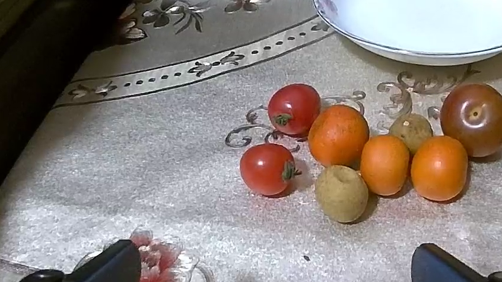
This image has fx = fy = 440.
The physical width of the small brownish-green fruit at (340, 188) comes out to 2.4 centimeters.
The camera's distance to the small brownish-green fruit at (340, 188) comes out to 21.1 centimeters.
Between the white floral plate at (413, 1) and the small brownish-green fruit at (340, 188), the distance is 21.2 centimeters.
